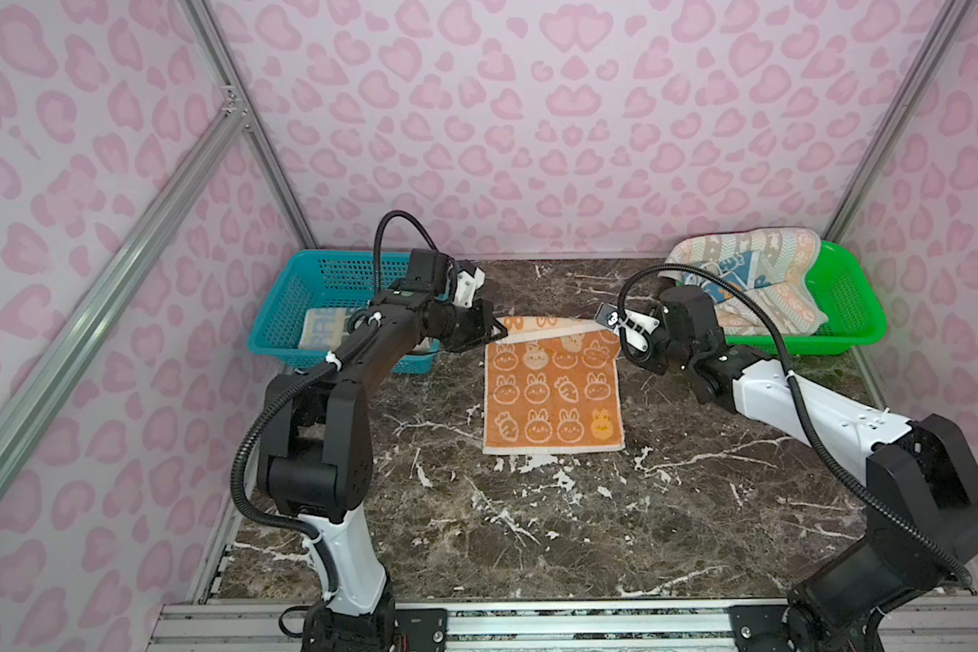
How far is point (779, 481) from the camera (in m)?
0.89
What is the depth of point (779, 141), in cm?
104.9
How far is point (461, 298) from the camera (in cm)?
86.7
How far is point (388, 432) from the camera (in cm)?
95.6
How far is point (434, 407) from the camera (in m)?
0.99
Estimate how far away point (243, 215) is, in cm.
99.4
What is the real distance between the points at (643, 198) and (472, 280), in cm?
46.4
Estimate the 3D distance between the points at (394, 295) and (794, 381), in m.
0.50
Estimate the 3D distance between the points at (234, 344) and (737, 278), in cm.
98.9
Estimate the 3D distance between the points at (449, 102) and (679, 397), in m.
0.70
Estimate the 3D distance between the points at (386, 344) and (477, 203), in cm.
59.7
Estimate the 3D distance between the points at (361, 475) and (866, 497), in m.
0.46
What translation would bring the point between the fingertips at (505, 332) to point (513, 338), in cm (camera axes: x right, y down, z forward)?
1.4, 1.0, -0.6
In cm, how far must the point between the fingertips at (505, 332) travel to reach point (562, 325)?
10.1
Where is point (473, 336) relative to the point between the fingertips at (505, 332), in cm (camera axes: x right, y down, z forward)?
-4.4, 0.0, -9.5
